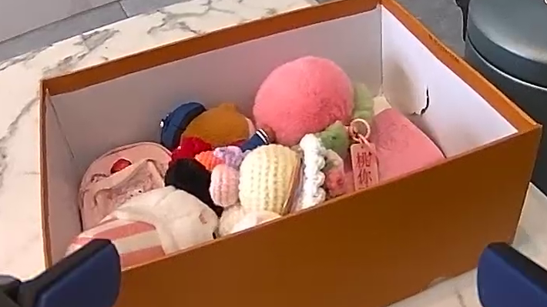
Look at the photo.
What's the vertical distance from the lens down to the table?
approx. 13.2 inches

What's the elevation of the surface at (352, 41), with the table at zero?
approx. 3.0 inches

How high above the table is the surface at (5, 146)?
approx. 0.0 inches

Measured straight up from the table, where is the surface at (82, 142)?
approx. 2.1 inches

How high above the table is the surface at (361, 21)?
approx. 3.7 inches

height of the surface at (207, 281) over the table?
approx. 3.6 inches

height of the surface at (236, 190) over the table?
approx. 3.7 inches

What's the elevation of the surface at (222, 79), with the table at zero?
approx. 2.9 inches

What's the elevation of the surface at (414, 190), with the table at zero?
approx. 4.2 inches

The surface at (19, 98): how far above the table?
approx. 0.0 inches

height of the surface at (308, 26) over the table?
approx. 4.0 inches

